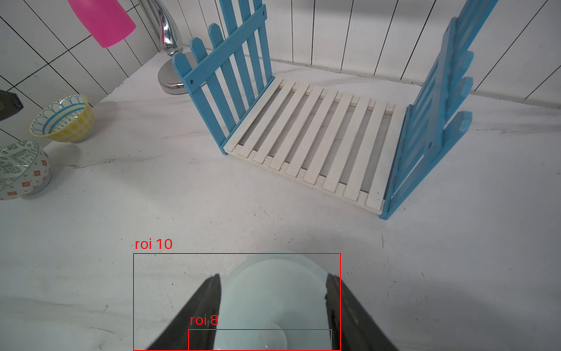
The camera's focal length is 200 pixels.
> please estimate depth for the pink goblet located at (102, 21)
37.9 centimeters
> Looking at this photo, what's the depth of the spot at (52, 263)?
30.5 centimeters
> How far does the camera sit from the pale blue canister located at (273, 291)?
14.5 centimeters
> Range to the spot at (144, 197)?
34.9 centimeters
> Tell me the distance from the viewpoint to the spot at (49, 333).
25.5 centimeters
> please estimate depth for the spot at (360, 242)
26.8 centimeters
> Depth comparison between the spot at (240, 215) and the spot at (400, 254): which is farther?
The spot at (240, 215)
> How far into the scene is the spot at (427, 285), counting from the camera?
23.4 centimeters
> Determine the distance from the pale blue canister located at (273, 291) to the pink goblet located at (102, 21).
54.1 centimeters
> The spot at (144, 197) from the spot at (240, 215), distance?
18.2 centimeters
